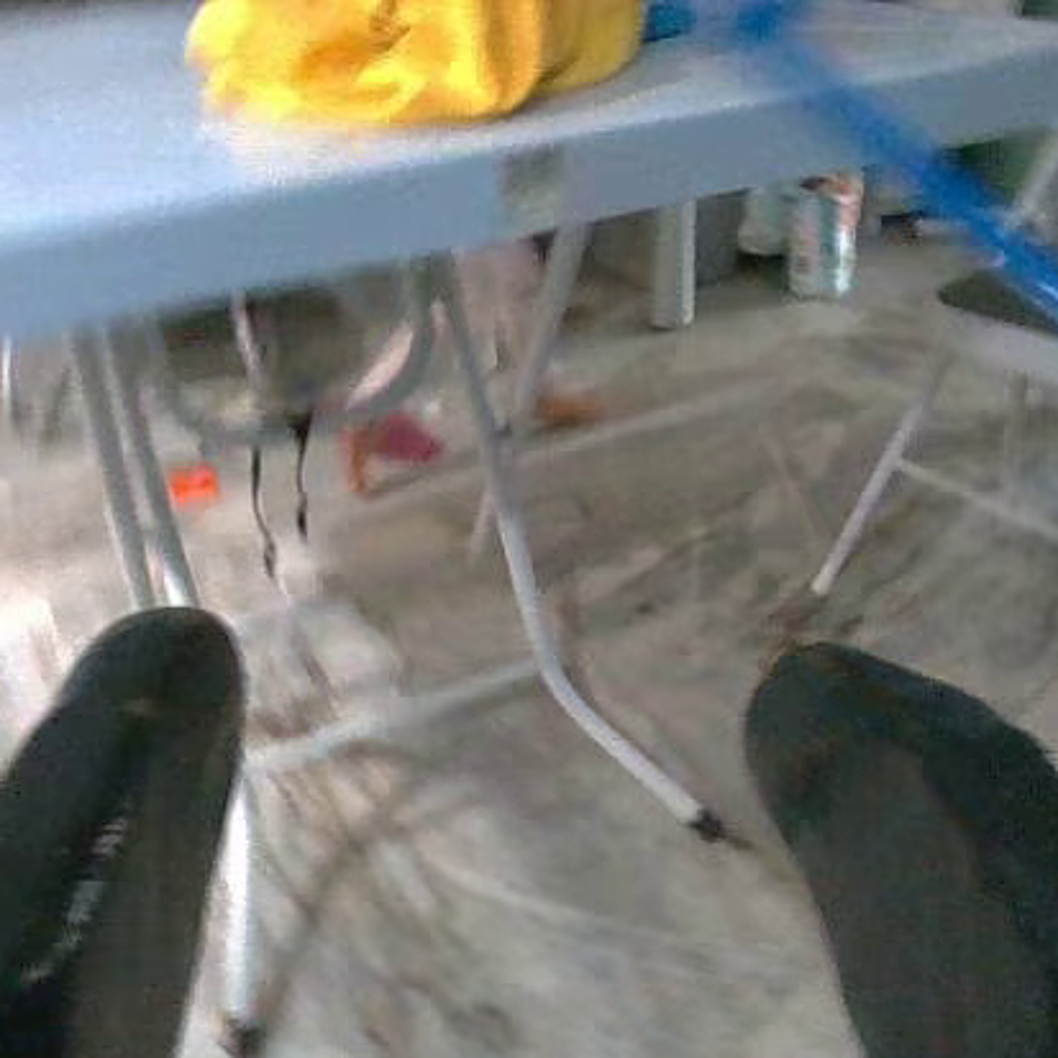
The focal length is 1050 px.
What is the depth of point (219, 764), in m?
0.10
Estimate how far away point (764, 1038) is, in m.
0.88
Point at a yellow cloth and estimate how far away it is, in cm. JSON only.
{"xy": [354, 62], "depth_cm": 51.5}
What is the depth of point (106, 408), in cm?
82.7
